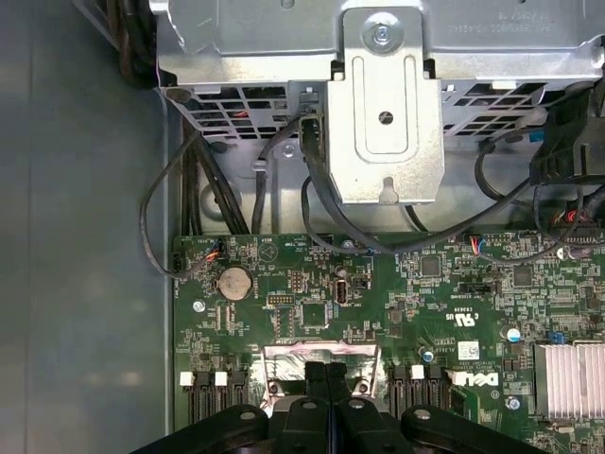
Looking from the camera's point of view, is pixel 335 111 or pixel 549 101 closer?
pixel 335 111

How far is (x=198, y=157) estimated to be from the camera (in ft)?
0.804

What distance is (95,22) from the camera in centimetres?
15.3

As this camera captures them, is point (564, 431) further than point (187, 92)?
Yes

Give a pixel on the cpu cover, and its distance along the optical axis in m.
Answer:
[319, 351], 0.229 m

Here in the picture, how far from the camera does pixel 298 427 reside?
95 millimetres

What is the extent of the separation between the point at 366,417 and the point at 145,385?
144mm

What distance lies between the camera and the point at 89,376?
0.477ft

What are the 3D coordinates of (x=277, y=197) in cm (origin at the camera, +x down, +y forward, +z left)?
(-2.3, 25.3, 1.5)

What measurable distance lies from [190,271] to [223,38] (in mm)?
126

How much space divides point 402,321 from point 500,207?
0.294 ft

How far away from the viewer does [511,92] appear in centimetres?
17.7

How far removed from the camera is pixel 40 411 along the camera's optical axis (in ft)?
0.380

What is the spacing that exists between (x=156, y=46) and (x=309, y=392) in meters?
0.154

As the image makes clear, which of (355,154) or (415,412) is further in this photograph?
(355,154)

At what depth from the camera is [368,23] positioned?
158 mm

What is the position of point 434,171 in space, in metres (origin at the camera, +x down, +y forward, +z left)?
(-0.025, 0.156, -0.056)

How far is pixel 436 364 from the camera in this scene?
225 millimetres
